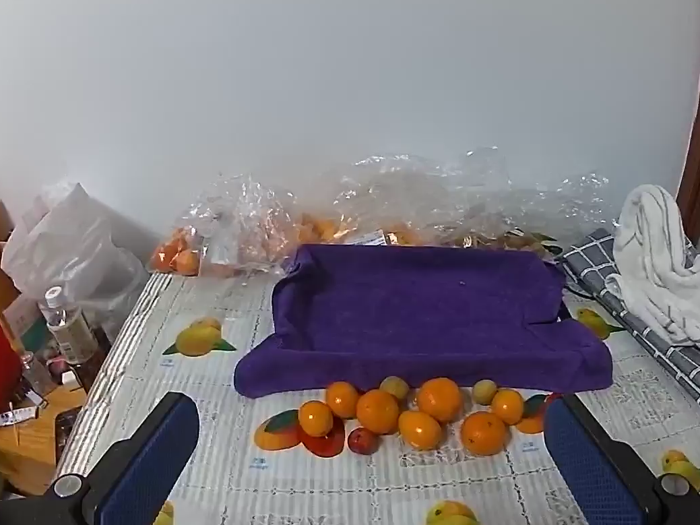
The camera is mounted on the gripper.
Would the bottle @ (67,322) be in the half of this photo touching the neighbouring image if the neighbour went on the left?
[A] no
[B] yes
[B] yes
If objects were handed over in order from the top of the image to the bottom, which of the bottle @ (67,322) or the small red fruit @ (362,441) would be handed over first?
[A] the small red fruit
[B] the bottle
[B] the bottle
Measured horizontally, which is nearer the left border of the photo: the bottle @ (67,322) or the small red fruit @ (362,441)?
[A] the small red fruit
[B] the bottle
[B] the bottle
